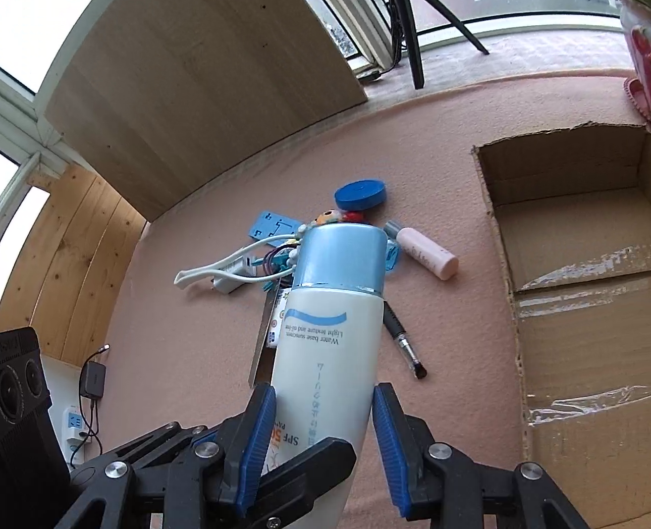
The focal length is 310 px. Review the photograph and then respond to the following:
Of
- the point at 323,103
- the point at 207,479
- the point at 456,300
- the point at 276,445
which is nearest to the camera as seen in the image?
the point at 207,479

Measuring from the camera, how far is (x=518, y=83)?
0.935 ft

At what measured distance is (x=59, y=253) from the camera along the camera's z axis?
49.1 centimetres

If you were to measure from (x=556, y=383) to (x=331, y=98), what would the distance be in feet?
1.45

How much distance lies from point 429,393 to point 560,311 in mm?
107

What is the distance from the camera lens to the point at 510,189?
0.675 feet

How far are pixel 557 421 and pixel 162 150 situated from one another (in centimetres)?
66.2

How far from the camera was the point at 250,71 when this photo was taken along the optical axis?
0.40m

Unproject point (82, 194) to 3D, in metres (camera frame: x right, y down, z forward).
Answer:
(-0.574, -0.194, 0.568)

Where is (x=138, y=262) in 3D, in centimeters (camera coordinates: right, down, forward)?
(-39.8, -1.8, 58.3)

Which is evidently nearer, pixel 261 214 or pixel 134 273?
pixel 261 214

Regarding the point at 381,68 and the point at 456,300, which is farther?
the point at 381,68

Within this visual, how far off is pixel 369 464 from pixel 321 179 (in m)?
0.30

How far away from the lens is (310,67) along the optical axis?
38.5 centimetres

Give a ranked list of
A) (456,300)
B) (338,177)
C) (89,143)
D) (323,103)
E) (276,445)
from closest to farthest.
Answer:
1. (276,445)
2. (456,300)
3. (338,177)
4. (323,103)
5. (89,143)

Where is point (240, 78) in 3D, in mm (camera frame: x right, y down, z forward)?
(-125, -289, 403)

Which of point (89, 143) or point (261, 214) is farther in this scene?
point (89, 143)

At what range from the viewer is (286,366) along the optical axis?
0.347 ft

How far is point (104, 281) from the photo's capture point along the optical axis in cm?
56.0

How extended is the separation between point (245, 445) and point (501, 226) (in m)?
0.23

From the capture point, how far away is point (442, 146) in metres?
0.29

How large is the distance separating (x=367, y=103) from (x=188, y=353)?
0.42 meters

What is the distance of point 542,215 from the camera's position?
0.20 meters
